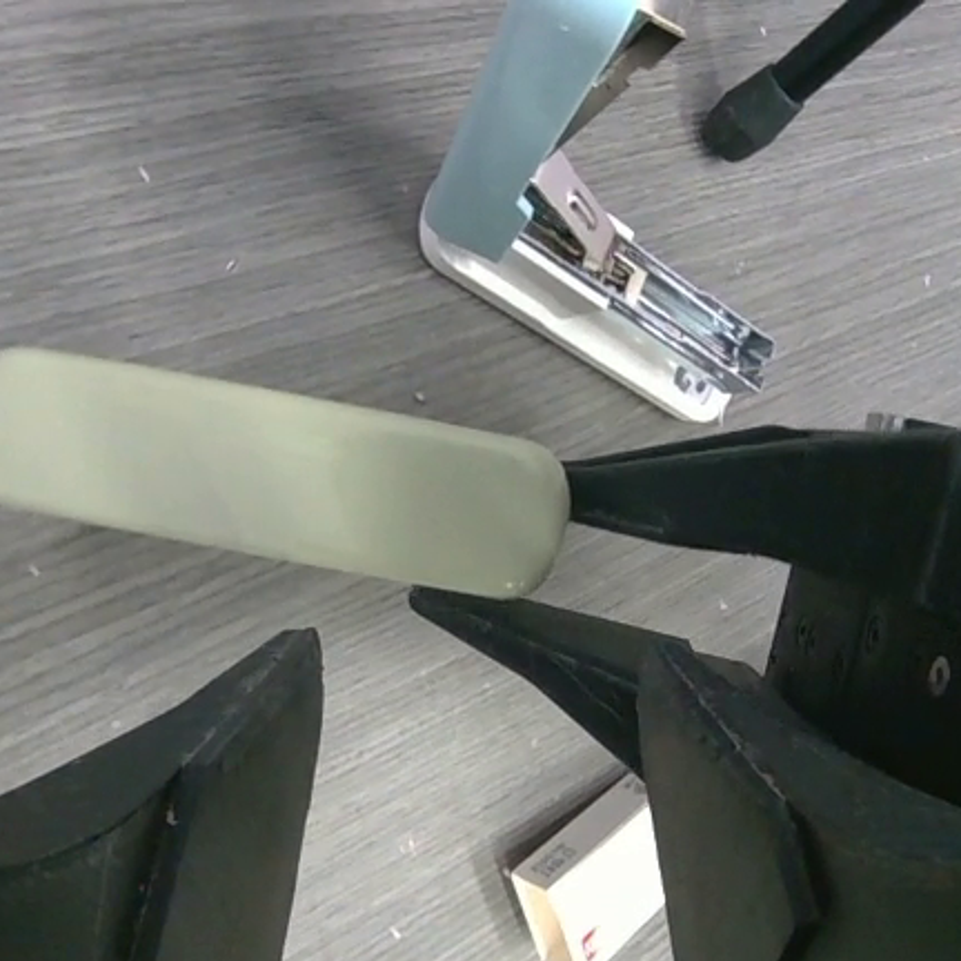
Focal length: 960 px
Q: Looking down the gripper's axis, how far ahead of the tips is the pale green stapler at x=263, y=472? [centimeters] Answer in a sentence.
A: Depth-wise, along the approach, the pale green stapler at x=263, y=472 lies in front of the fingers by 2.8 cm.
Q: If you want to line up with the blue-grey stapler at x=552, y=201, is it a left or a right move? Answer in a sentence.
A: Relative to my fingers, the blue-grey stapler at x=552, y=201 is on my right.
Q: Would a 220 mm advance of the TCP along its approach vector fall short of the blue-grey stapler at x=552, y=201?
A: no
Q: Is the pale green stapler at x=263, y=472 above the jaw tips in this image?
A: Yes.
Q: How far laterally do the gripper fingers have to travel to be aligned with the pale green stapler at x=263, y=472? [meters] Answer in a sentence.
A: The lateral shift required before the jaws line up with the pale green stapler at x=263, y=472 is 0.035 m to the left.
